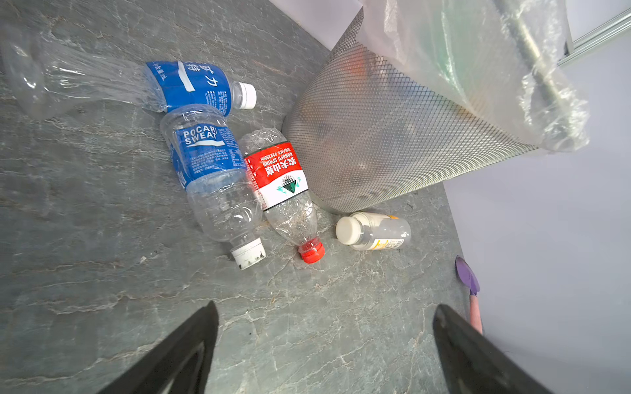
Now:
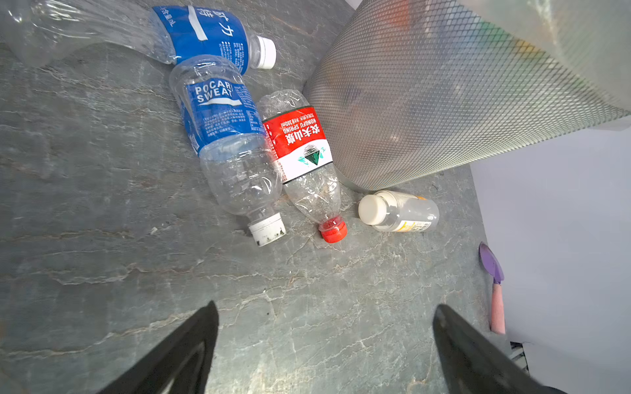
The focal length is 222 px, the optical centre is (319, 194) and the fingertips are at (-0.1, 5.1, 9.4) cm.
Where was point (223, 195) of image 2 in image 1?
[207, 224]
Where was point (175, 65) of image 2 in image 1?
[165, 113]
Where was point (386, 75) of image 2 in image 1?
[352, 113]
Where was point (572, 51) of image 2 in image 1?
[479, 108]
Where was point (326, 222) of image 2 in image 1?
[304, 244]
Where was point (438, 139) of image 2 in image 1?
[400, 167]
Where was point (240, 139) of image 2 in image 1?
[224, 175]
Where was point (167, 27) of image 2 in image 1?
[159, 81]
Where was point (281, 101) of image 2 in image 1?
[261, 138]
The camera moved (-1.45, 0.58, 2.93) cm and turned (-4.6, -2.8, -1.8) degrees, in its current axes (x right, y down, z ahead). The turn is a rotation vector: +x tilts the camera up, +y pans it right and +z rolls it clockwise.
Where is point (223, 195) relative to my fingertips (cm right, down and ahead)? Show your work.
Match in image 1: (207, 224)
Lens distortion: small
With the camera's turn undone = (207, 224) rotated by (4.6, 2.8, 1.8) degrees = (220, 202)
Parallax in y = 202 − 195 = 7 px, too small to triangulate
Depth by eye ≈ 19.1 cm
Right of the camera = (x − centre x) × depth ÷ focal length = (223 − 319) × 19.1 ÷ 222 = -8.3 cm
Down from the camera = (y − centre y) × depth ÷ focal length = (195 − 194) × 19.1 ÷ 222 = 0.1 cm
From the fingertips = (right, down, depth) − fingertips = (-8.3, 0.1, 19.1) − (-0.1, 5.1, 9.4) = (-8.2, -5.0, 9.7) cm
Between the fingers? no
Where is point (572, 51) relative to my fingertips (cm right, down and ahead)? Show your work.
Match in image 1: (479, 108)
Lens distortion: small
With the camera's turn undone = (479, 108) rotated by (4.6, 2.8, 1.8) degrees = (505, 89)
Parallax in x = 505 − 572 = -67 px
Pixels from centre = 505 − 319 = 186 px
Depth = (focal length × move right − pixels from centre × move ahead) ÷ parallax = (222 × (-1.45) − 186 × 2.93) ÷ (-67) = (-321.9 − 544.98) ÷ (-67) = -866.88 ÷ (-67) = 12.9 cm
Right of the camera ≈ 14.8 cm
Down from the camera ≈ -7.8 cm
From the fingertips = (right, down, depth) − fingertips = (14.8, -7.8, 12.9) − (-0.1, 5.1, 9.4) = (14.9, -12.9, 3.5) cm
Between the fingers? no
